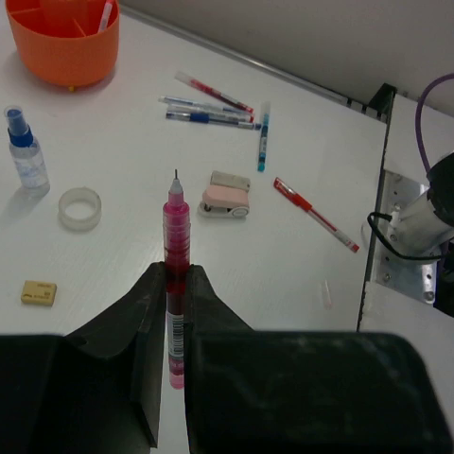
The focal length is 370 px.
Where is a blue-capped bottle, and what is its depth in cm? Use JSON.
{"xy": [24, 146], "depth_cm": 38.2}
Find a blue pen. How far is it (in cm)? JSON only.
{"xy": [266, 111], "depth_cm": 59.8}
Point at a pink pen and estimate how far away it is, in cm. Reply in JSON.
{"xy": [175, 210], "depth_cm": 12.6}
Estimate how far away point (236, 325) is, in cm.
8.6
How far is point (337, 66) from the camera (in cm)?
69.1
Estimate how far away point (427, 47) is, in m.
0.61
